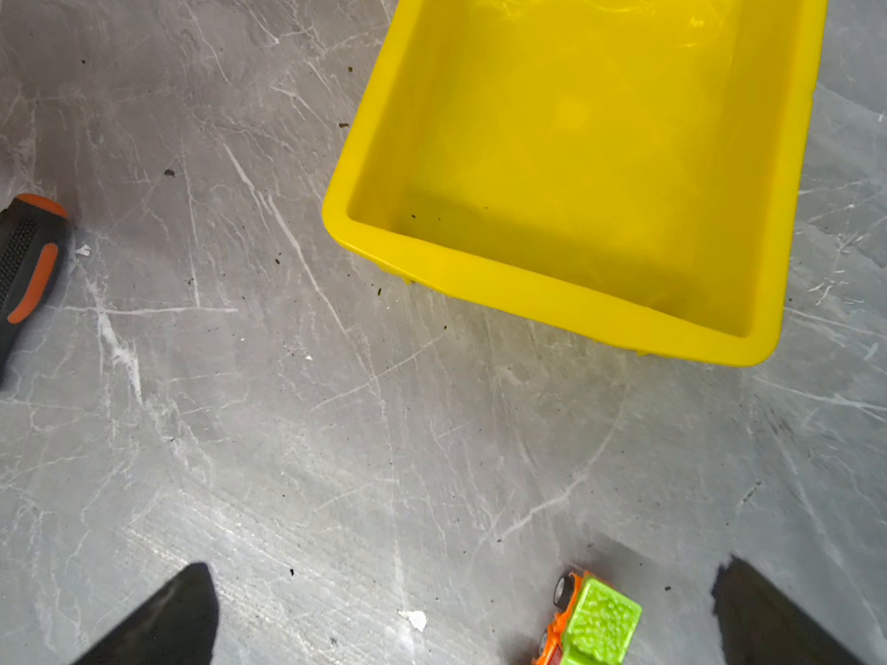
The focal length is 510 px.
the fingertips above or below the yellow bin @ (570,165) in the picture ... below
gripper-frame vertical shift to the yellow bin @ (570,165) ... up by 2.9 centimeters
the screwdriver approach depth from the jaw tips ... 16.0 centimeters
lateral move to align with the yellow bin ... right by 5.3 centimeters
